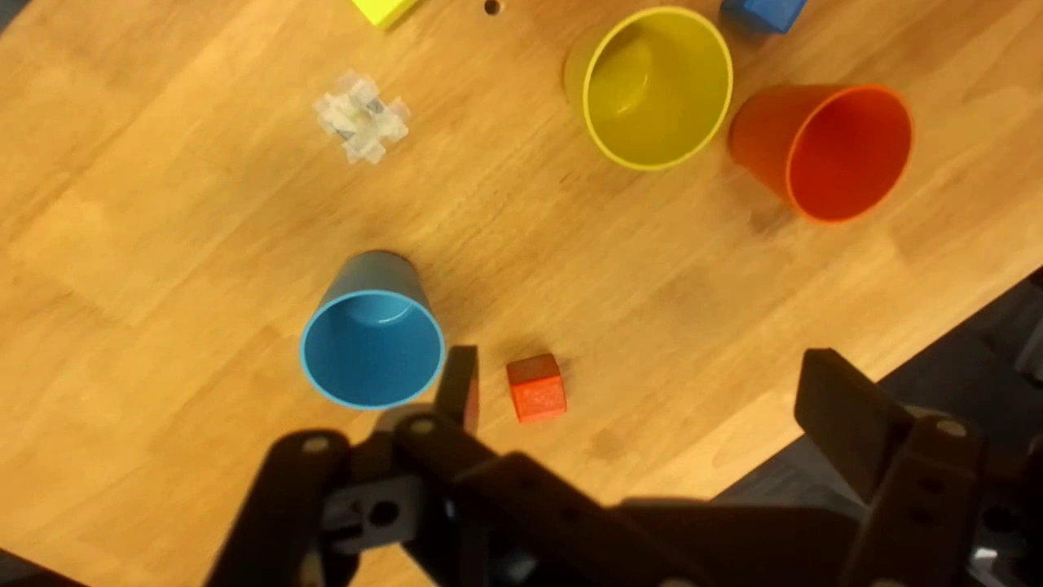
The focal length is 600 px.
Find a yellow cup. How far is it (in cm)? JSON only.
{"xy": [651, 93], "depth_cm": 36.6}
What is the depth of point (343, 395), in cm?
34.2
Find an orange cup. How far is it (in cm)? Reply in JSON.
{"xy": [850, 154], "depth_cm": 37.4}
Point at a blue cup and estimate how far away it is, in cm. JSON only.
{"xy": [371, 351], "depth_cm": 38.6}
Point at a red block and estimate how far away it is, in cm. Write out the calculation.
Pixel: (537, 390)
Opposite edges: (529, 358), (544, 418)
Span in pixels = √((544 - 529)² + (418 - 358)²) = 62 px
Real span ≈ 4.6 cm
Distance from the camera = focal length × real span / span in pixels = 600 × 4.6 / 62 = 44.5 cm
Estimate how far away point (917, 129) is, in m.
0.424
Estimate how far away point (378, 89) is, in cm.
34.9
